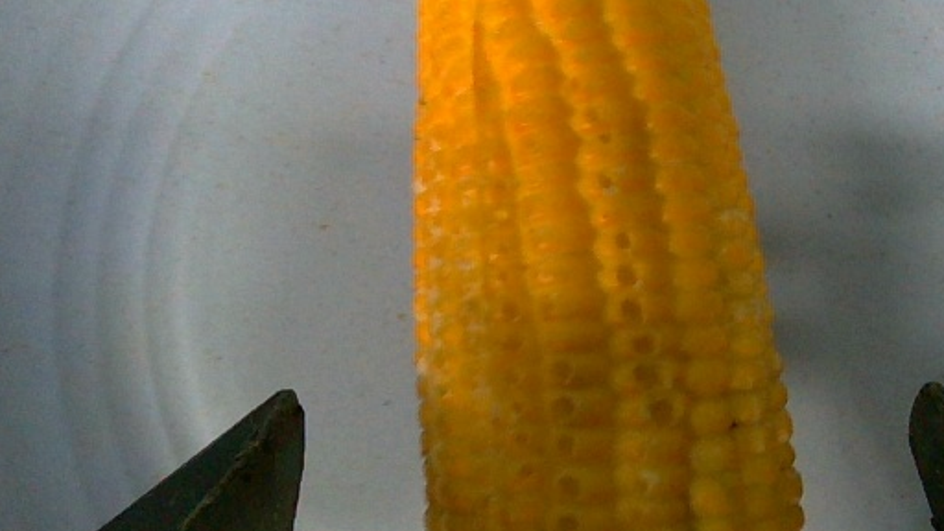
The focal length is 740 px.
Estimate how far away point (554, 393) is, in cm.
7.7
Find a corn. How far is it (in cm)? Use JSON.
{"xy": [590, 251], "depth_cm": 8.0}
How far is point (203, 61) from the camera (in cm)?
13.3
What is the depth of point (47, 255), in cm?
12.6
